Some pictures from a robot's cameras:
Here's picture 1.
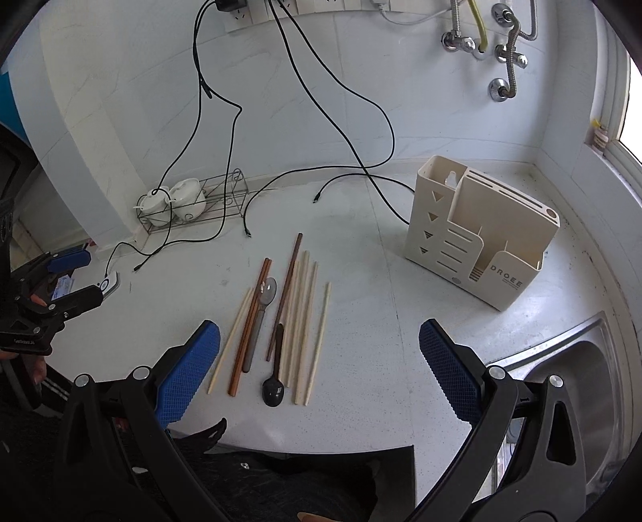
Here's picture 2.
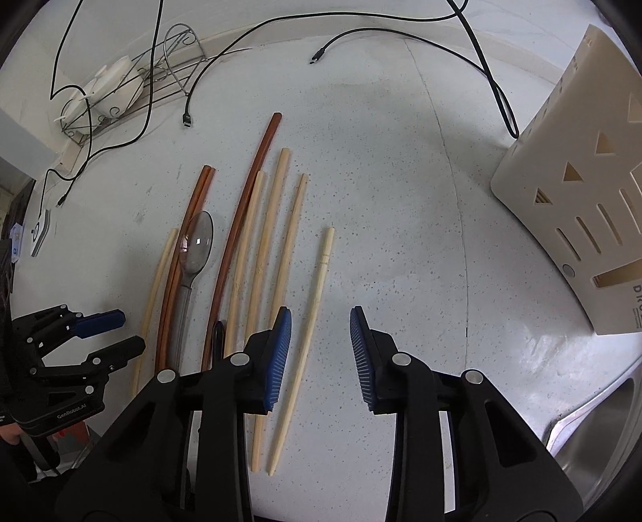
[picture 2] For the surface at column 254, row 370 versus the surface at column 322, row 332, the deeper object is the surface at column 322, row 332.
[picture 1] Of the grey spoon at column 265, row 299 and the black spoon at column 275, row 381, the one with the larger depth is the grey spoon.
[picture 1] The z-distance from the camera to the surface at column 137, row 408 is 4.7 cm.
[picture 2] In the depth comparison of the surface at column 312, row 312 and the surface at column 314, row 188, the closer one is the surface at column 312, row 312.
